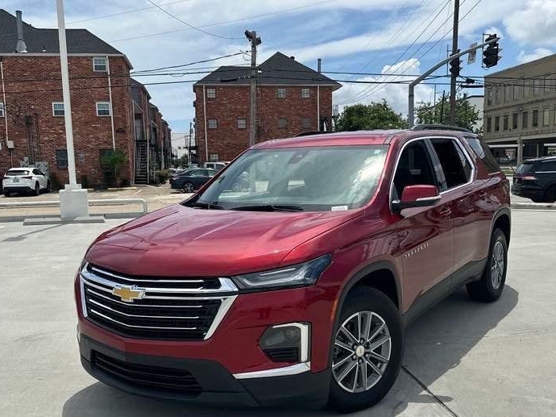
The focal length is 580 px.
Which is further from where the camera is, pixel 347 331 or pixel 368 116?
pixel 368 116

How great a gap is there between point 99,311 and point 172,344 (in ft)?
2.16

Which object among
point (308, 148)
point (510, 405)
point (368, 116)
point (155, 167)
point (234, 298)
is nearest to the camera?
point (234, 298)

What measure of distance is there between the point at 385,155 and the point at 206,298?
199 centimetres

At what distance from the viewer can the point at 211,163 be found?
44.3m

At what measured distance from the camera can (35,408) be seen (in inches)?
151

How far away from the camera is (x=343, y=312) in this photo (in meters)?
3.39

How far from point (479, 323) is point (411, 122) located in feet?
69.2

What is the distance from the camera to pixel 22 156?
4157cm

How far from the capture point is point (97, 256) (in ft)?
11.9

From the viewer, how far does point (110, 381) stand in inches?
135

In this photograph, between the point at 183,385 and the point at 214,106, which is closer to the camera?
the point at 183,385

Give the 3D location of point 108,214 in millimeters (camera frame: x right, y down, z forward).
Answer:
(-4811, 171, 16612)

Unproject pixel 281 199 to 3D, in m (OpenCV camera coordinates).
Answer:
(0.03, -0.06, 4.24)

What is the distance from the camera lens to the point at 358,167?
438cm

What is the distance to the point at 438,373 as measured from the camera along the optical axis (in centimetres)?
428

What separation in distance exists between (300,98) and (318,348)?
52.8 m

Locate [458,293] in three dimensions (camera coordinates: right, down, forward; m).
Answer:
(2.11, 1.00, 6.69)

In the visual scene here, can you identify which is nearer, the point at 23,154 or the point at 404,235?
the point at 404,235

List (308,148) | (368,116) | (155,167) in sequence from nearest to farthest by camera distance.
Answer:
(308,148) → (155,167) → (368,116)

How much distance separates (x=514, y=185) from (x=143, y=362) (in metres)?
20.3

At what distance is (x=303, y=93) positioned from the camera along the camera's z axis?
180 feet

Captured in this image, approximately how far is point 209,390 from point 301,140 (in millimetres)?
2656
